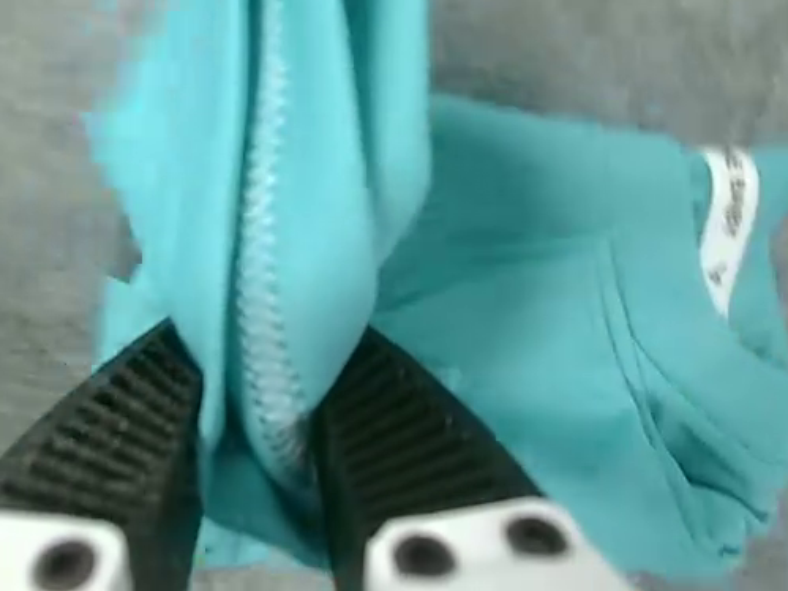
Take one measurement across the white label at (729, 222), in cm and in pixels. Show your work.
Real size: about 3.6 cm
Edge pixels: (729, 149), (729, 302)
Size in the image = 302 - 149 = 153 px
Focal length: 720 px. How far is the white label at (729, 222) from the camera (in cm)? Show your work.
Depth = focal length * real size / size in the image = 720 * 3.6 / 153 = 16.9 cm
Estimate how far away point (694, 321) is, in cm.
17.0
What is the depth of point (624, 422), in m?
0.172
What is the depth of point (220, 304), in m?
0.108
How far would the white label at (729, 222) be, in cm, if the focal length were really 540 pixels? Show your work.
Depth = focal length * real size / size in the image = 540 * 3.6 / 153 = 12.7 cm
